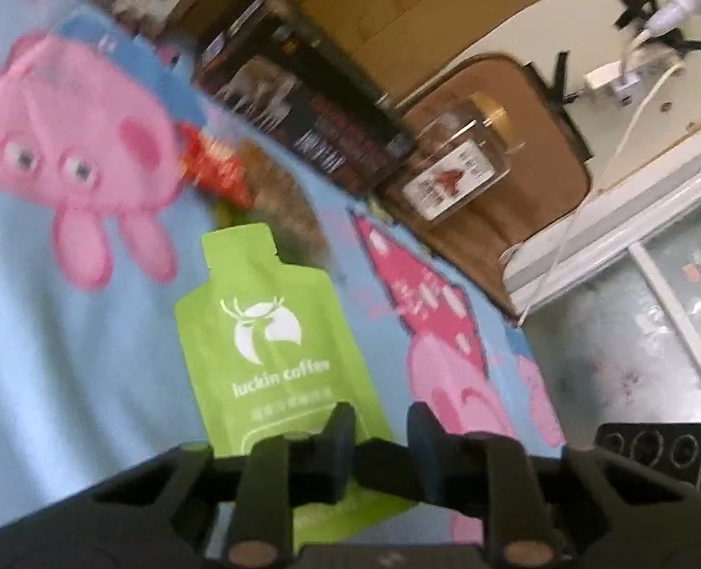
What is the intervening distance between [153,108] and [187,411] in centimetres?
18.9

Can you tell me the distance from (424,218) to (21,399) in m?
0.480

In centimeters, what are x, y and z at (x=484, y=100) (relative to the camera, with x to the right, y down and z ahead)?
(14.8, -21.0, 48.6)

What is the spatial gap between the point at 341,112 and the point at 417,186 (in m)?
0.170

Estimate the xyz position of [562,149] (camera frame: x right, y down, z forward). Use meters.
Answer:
(0.312, -0.206, 0.628)

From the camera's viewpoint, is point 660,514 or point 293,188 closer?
point 660,514

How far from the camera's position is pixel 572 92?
56.5 cm

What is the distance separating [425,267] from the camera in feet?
1.593

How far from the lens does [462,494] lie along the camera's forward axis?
91mm

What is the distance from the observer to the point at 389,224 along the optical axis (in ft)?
1.571

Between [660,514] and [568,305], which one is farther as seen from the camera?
[568,305]

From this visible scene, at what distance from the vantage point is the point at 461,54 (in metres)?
0.509

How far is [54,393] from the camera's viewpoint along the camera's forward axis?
122 millimetres

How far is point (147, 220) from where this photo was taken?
0.660ft

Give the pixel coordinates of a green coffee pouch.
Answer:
(266, 338)

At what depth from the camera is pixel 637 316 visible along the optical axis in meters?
0.645

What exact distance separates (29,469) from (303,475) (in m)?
0.084
